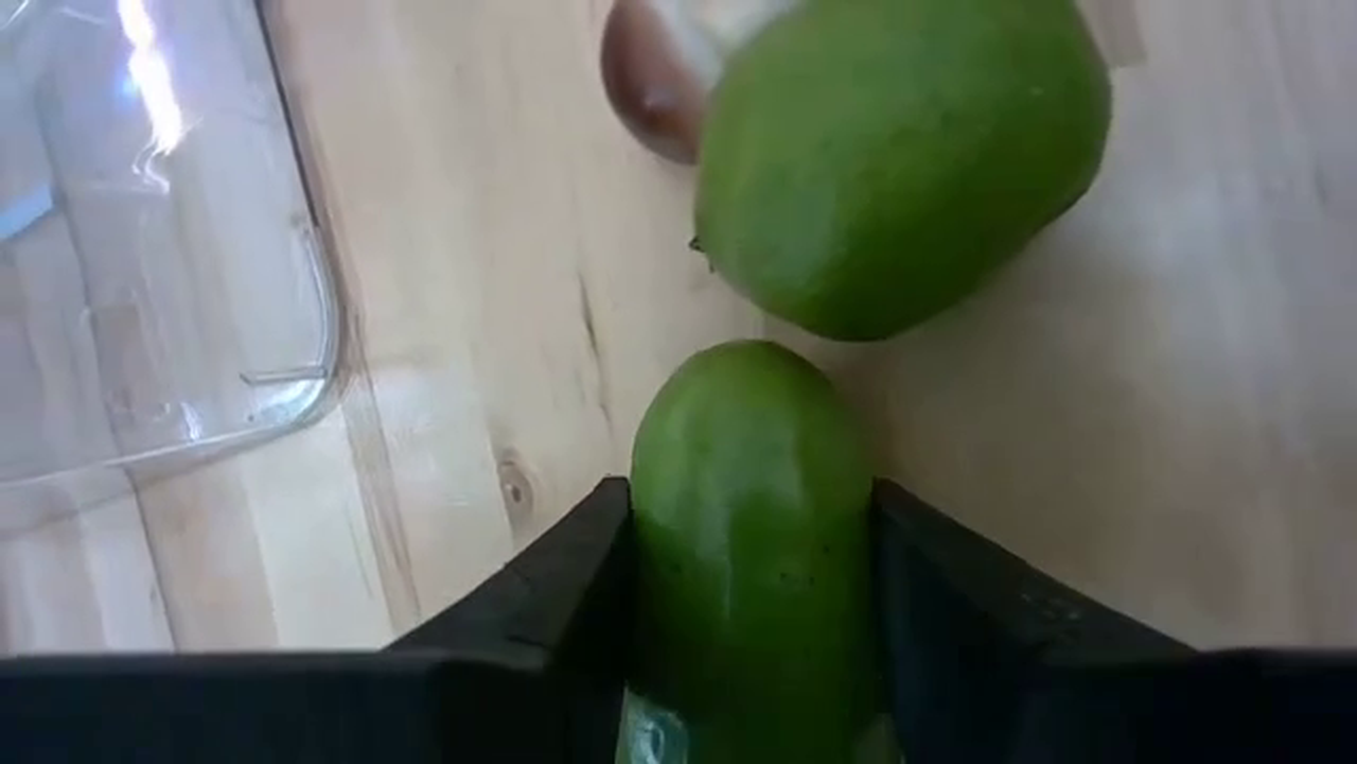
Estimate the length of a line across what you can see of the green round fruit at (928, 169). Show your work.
Real span ≈ 4.6 cm
Edges: (700, 169), (1095, 169)
Span in the image = 1095 − 700 = 395 px
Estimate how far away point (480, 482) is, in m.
0.152
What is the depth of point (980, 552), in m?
0.078
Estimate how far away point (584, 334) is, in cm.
13.8
